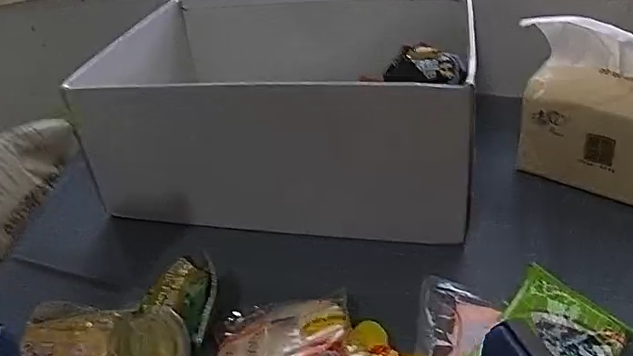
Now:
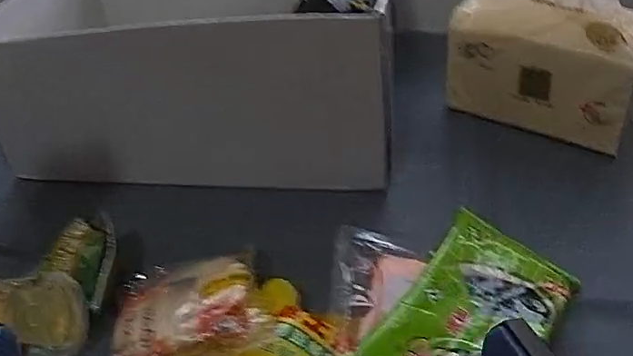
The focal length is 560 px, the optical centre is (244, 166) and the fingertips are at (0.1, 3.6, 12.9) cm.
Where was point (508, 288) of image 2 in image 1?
[572, 335]
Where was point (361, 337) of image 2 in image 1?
out of view
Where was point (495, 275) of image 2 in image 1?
[561, 323]
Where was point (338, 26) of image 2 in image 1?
[430, 94]
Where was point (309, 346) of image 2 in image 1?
out of view
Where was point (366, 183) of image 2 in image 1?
[447, 238]
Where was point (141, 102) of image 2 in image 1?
[243, 153]
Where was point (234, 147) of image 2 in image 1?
[328, 199]
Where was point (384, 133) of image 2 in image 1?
[466, 194]
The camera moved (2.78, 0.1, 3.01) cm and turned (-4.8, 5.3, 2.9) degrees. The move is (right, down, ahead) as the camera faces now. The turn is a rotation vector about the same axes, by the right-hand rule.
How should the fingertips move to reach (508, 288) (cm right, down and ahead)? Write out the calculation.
Same point in image 1: (572, 335)
Lens distortion: too large to triangulate
Depth by eye ≈ 24.1 cm
Right of the camera ≈ 12.6 cm
Down from the camera ≈ 5.8 cm
From the fingertips = (right, down, depth) - fingertips = (12.6, 5.8, 24.1) - (0.1, 3.6, 12.9) = (12.5, 2.2, 11.2) cm
Between the fingers? no
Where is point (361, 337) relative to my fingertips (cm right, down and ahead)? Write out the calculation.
Same point in image 1: out of view, so can't triangulate
Depth by eye ≈ 23.4 cm
Right of the camera ≈ 5.1 cm
Down from the camera ≈ 7.5 cm
From the fingertips = (right, down, depth) - fingertips = (5.1, 7.5, 23.4) - (0.1, 3.6, 12.9) = (5.0, 3.9, 10.5) cm
Between the fingers? no
